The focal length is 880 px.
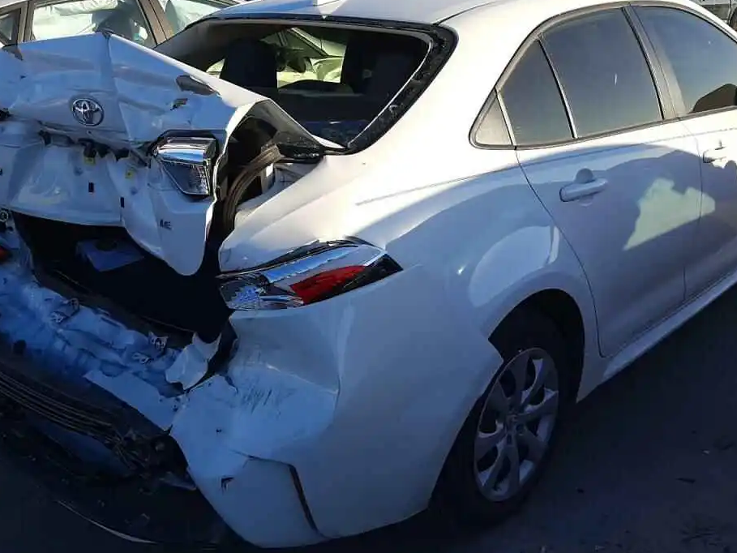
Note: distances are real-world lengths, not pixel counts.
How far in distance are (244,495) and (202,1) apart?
5.02 meters

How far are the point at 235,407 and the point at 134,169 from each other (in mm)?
778

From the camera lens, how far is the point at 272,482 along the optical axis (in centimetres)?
219

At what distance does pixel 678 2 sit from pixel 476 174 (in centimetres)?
190

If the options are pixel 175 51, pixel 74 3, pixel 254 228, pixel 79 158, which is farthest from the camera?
pixel 74 3

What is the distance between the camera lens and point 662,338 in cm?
358

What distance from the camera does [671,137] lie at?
3454mm

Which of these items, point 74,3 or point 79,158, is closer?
point 79,158

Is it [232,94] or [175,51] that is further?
[175,51]

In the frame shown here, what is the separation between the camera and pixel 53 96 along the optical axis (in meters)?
2.55

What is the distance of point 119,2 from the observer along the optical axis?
594cm

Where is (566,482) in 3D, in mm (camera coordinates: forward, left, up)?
(3173, -711, -738)

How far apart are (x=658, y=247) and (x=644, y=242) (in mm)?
144

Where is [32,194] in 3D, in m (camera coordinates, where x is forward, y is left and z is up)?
(2.78, 1.06, 0.26)

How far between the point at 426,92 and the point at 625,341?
1.31 metres

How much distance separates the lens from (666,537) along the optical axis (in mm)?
2875

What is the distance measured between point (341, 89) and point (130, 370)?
4.11 feet

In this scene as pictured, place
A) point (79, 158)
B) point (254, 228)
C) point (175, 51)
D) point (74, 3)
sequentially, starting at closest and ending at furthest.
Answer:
point (254, 228), point (79, 158), point (175, 51), point (74, 3)

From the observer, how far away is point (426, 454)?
2404mm

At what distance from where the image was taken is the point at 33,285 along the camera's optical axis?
9.83 ft

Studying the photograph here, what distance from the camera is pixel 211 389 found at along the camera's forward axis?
2288 millimetres

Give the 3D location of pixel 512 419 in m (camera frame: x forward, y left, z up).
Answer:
(2.83, -0.46, -0.46)

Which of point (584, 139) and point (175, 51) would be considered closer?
point (584, 139)
